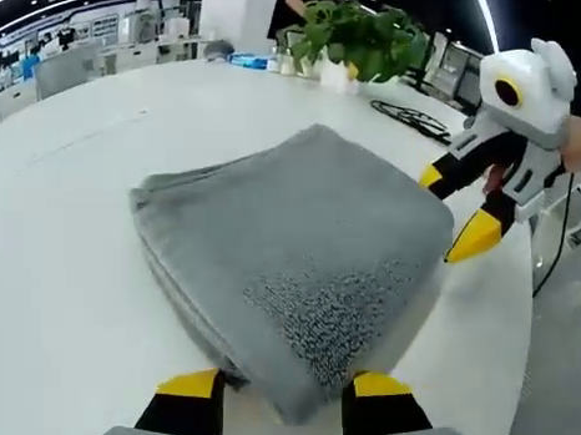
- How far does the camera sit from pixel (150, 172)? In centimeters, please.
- About 23.7 centimeters
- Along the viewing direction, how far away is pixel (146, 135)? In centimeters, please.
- About 30.4 centimeters
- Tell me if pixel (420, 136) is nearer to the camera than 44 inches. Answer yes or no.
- Yes
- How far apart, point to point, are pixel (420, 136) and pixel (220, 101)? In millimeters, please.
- About 415 millimeters
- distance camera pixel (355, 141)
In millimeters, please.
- About 381 millimeters
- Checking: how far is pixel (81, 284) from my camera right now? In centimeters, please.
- About 13.3 centimeters
